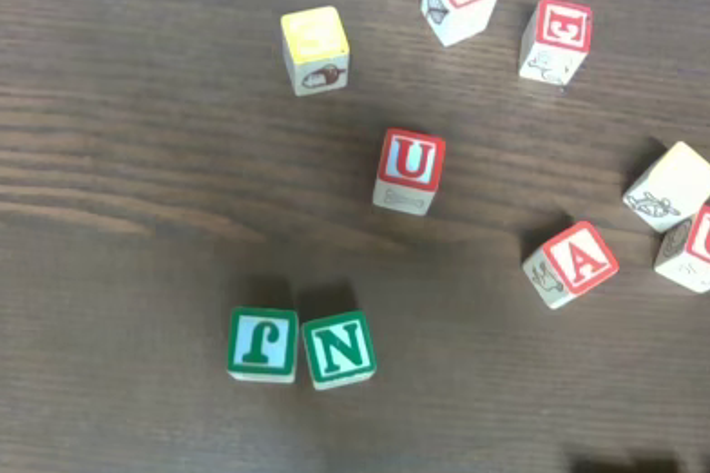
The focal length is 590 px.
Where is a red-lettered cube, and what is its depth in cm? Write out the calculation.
Position in the image: (569, 265)
Endpoints: (534, 287), (604, 243)
Apparent size = √((604 − 534)² + (287 − 243)²) = 83 px
Physical size ≈ 4.1 cm
Depth = focal length × physical size ÷ apparent size = 590 × 4.1 ÷ 83 = 29.1 cm
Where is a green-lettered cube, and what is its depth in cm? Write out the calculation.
Position in the image: (263, 328)
Endpoints: (260, 381), (265, 309)
Apparent size = √((265 − 260)² + (381 − 309)²) = 72 px
Physical size ≈ 3.3 cm
Depth = focal length × physical size ÷ apparent size = 590 × 3.3 ÷ 72 = 27.0 cm
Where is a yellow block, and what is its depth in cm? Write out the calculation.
Position in the image: (312, 28)
Endpoints: (286, 40), (343, 29)
Apparent size = √((343 − 286)² + (40 − 29)²) = 58 px
Physical size ≈ 3.0 cm
Depth = focal length × physical size ÷ apparent size = 590 × 3.0 ÷ 58 = 30.5 cm
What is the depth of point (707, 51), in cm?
35.7
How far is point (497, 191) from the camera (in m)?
0.325
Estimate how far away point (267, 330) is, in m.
0.267
